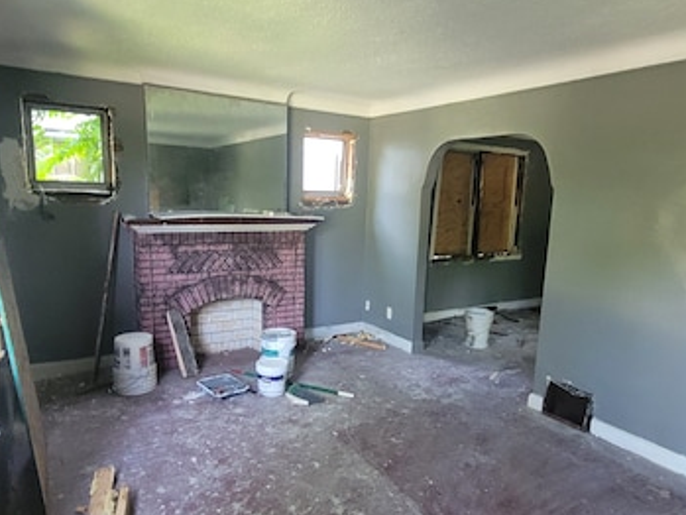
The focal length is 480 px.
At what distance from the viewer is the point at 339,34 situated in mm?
2679

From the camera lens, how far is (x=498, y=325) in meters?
5.45

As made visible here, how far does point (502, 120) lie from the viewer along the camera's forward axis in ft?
11.5

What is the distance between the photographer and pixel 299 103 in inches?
172

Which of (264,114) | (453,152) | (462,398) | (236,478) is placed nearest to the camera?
(236,478)

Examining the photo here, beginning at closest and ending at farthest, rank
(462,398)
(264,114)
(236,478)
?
1. (236,478)
2. (462,398)
3. (264,114)

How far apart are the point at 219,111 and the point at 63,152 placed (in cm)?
119

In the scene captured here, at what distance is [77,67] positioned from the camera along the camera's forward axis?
3502 millimetres

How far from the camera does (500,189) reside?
5809 mm

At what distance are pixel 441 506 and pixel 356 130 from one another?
3489 millimetres

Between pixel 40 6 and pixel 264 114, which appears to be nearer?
pixel 40 6

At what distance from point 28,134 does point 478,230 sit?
4.45 meters

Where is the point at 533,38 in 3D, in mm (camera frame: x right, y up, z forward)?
(1028, 1166, 2579)

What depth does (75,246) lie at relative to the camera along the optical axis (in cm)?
367

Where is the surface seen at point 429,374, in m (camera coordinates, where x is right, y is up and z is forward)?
(0.73, -0.98, 3.97)

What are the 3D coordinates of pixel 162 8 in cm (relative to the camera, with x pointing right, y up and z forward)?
(-88, 121, 244)

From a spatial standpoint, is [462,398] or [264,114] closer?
[462,398]

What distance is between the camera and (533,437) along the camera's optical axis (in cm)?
294

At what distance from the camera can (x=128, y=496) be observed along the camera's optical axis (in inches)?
88.8

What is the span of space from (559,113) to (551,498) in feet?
7.54

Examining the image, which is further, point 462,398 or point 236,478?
point 462,398

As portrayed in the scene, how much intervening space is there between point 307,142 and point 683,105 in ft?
9.64

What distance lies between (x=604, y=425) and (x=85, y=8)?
3.74 meters
